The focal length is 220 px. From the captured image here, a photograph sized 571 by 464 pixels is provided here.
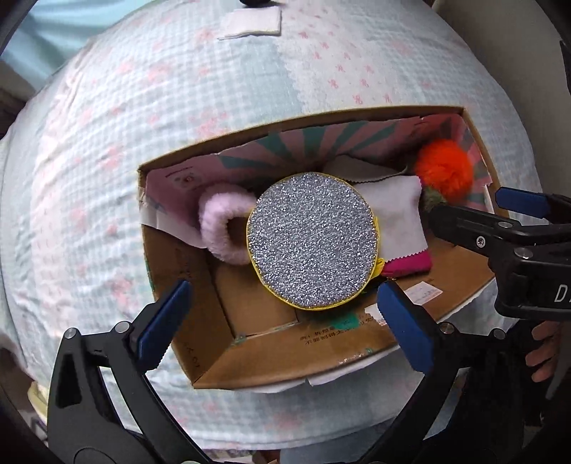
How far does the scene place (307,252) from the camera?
162 millimetres

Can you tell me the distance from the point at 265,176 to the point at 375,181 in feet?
0.351

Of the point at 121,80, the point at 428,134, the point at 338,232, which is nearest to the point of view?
the point at 338,232

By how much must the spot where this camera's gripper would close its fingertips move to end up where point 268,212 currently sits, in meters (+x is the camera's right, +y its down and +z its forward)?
(-0.013, -0.040, 0.038)

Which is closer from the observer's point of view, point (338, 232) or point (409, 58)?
point (338, 232)

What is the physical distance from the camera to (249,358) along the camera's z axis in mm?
150

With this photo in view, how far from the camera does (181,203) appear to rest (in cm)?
18.8

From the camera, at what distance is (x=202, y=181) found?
18.4cm

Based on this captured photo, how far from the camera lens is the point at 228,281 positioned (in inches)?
8.59

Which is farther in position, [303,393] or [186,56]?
[186,56]

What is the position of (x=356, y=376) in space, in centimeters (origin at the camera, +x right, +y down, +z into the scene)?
(8.5, 19.0, 20.5)

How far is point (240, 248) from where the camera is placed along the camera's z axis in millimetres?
185

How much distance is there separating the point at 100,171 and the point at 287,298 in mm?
321

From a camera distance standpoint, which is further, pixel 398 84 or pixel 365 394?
pixel 398 84

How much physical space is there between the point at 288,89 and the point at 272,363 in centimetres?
30.5

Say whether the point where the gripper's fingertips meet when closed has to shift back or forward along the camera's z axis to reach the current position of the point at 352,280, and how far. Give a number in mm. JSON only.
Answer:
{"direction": "forward", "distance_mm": 25}

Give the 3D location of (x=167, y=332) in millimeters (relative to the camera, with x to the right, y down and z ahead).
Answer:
(-54, 52, 80)

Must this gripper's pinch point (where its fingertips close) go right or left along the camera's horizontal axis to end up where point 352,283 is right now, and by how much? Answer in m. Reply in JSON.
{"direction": "right", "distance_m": 0.050}

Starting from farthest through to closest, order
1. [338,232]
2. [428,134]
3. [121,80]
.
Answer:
[121,80] → [428,134] → [338,232]

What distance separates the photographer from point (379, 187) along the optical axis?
191 mm

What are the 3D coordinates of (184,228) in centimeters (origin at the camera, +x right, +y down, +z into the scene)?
(-9.1, 0.9, 18.2)

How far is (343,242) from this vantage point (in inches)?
6.40

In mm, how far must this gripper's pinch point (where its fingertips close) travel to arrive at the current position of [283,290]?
32

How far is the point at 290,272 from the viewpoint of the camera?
0.159m

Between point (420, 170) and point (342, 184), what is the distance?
96 mm

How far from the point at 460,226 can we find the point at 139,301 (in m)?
0.314

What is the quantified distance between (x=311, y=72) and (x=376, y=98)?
9.9cm
